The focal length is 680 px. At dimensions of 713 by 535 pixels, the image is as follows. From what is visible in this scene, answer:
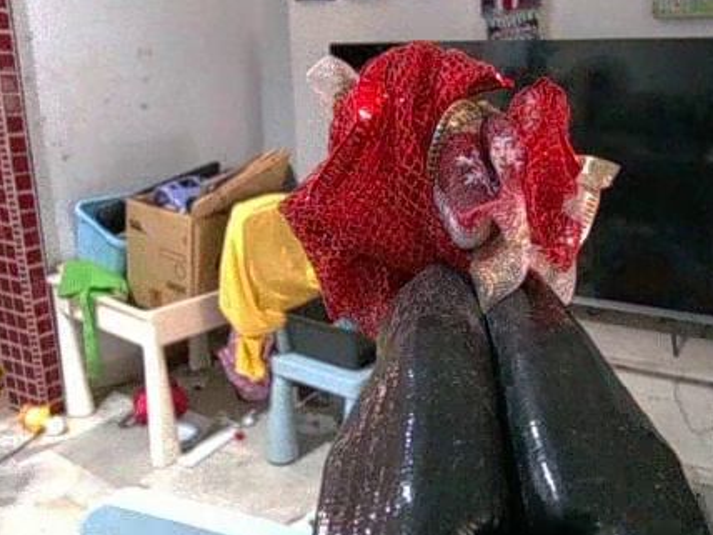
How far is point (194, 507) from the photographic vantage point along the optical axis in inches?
18.69

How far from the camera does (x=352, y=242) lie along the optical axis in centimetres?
10.3

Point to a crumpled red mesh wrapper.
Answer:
(410,179)

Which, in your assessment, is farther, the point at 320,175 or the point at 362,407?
the point at 320,175

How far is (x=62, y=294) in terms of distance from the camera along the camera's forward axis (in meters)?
1.653

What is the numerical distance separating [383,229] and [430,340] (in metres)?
0.033

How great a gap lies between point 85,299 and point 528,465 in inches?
65.68

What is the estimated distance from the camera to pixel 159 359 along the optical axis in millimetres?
1529

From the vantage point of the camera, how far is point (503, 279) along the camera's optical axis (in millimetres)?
89

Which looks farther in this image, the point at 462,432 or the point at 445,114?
the point at 445,114

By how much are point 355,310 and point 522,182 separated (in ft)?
0.116

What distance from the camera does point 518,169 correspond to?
0.302 feet

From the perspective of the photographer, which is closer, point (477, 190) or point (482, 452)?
point (482, 452)

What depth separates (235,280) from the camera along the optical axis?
4.770 feet

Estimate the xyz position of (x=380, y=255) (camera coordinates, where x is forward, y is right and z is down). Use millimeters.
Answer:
(101, 4, -2)

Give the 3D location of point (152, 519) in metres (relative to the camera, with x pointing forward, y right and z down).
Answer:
(0.478, -0.138, 0.171)

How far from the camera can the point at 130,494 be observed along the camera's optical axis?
0.498 m
